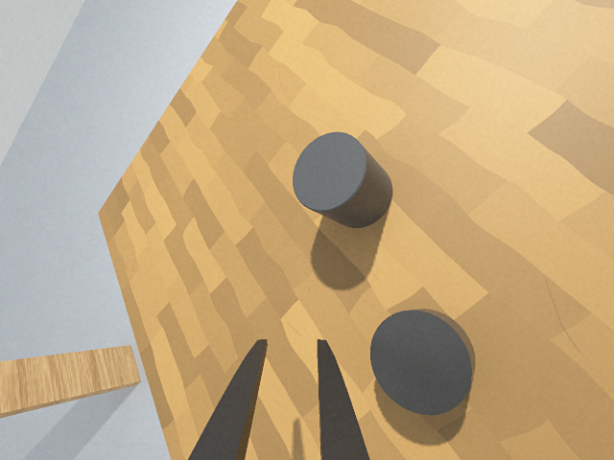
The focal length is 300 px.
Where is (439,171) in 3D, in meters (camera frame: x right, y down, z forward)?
(0.079, -0.035, 0.179)

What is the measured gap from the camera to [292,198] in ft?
0.770

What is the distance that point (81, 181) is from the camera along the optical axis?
231.5cm

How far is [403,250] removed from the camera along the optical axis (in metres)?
0.181

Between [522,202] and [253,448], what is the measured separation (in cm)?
23.1

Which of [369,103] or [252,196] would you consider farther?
[252,196]

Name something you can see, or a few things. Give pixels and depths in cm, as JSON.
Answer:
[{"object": "cylinder", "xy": [423, 360], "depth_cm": 14.2}]

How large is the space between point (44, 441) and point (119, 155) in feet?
6.107

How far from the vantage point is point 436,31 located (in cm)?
19.7

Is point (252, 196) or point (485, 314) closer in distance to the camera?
point (485, 314)

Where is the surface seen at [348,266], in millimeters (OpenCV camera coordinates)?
(28, 24, 198)

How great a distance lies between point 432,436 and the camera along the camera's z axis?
15.6cm

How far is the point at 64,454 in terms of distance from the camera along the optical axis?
1702 mm

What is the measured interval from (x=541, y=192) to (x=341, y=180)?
101 millimetres

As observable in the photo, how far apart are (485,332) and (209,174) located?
0.849 feet

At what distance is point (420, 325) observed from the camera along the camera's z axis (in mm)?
146

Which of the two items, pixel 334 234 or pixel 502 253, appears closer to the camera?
pixel 502 253

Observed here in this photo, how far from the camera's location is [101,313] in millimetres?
1782
